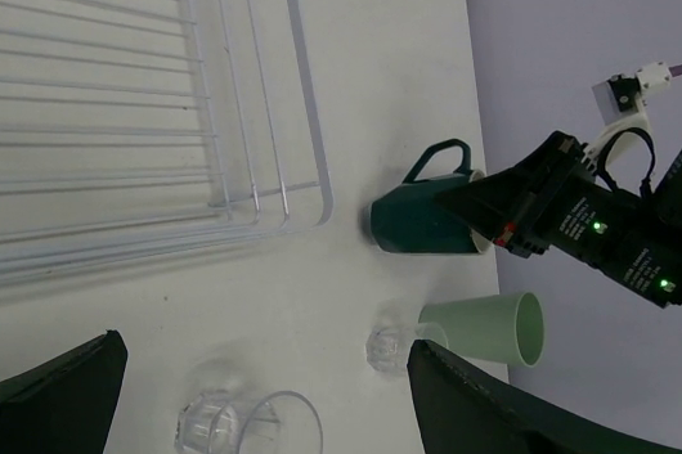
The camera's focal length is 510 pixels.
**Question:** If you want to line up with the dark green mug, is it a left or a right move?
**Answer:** Right.

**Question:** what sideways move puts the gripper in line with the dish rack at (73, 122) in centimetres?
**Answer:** Left by 14.4 centimetres.

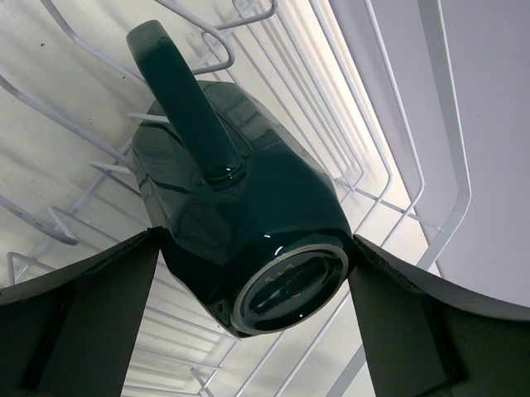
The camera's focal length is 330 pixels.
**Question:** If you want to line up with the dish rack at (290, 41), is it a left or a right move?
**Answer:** Right.

